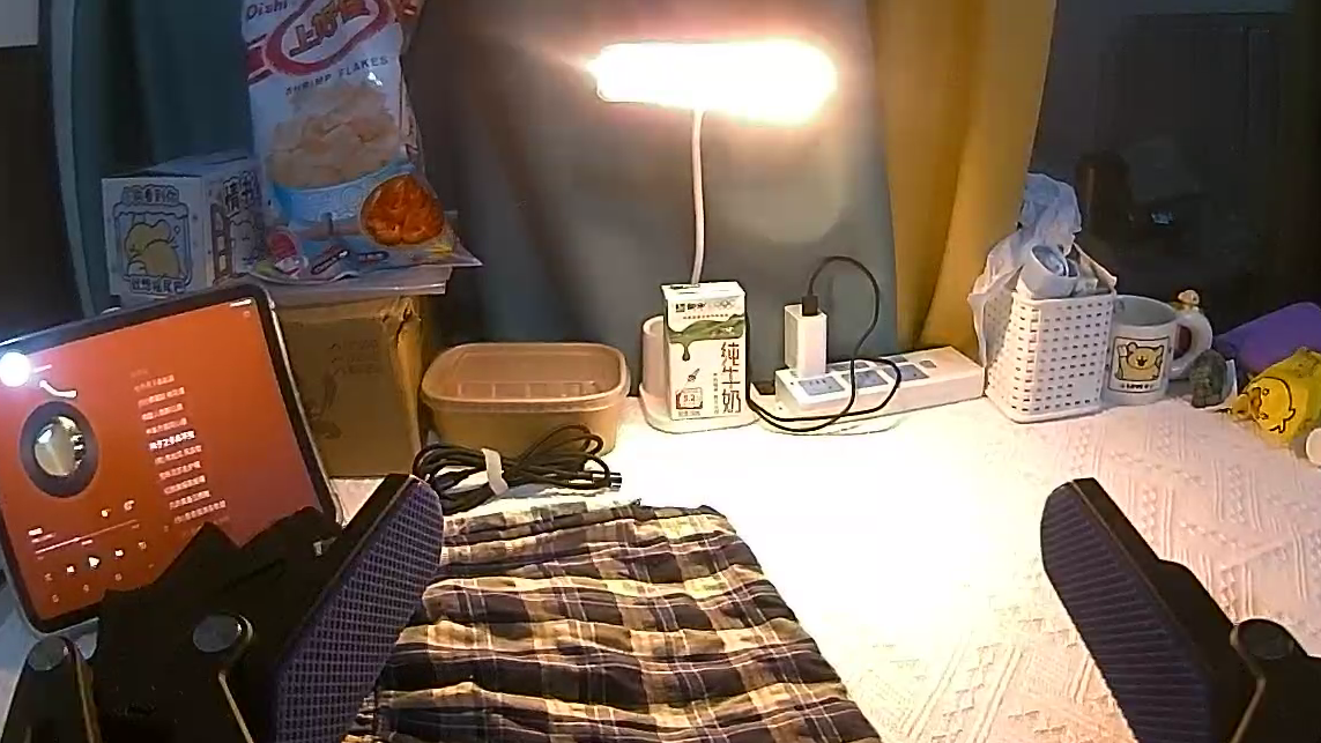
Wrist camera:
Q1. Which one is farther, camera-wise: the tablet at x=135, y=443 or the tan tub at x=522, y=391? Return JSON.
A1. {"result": "tan tub"}

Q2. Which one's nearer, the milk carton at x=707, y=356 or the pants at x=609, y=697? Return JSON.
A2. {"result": "pants"}

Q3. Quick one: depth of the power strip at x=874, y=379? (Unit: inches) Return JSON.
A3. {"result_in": 24}

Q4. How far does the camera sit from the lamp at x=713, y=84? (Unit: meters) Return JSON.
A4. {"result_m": 0.47}

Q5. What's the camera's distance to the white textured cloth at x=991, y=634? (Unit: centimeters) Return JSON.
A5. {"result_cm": 34}

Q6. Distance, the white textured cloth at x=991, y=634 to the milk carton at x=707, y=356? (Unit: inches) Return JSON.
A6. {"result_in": 12}

